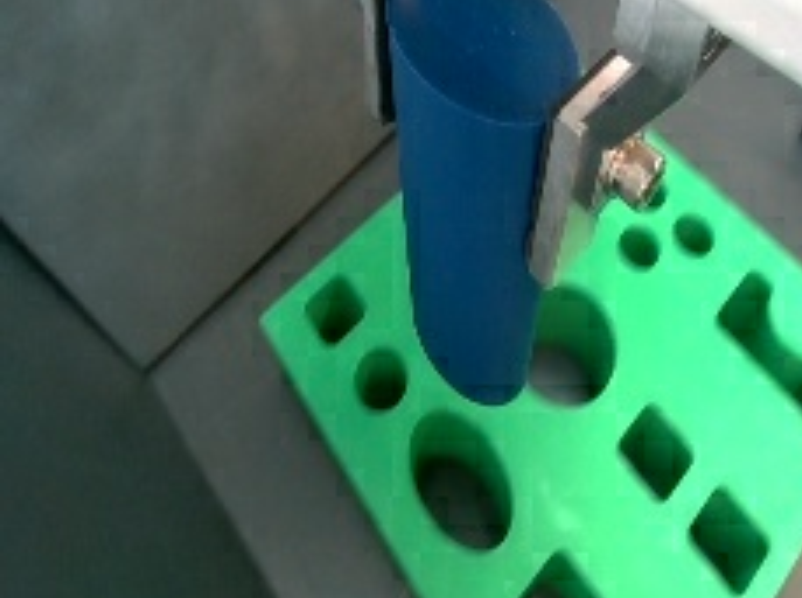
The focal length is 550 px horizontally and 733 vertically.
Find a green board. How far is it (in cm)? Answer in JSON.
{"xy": [726, 400], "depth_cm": 25.9}
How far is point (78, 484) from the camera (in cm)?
21.0
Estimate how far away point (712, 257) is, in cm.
29.3
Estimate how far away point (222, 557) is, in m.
0.26
